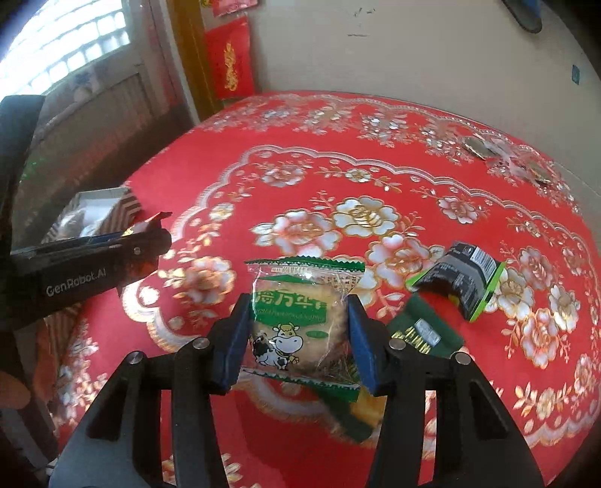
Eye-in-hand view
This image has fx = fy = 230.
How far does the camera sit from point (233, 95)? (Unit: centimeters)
Approximately 57.2 centimeters
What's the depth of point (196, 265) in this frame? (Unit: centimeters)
Approximately 19.1 centimeters
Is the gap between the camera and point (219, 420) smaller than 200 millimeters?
Yes
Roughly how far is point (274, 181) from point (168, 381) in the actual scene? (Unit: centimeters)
Approximately 22.5 centimeters
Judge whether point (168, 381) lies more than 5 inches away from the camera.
No
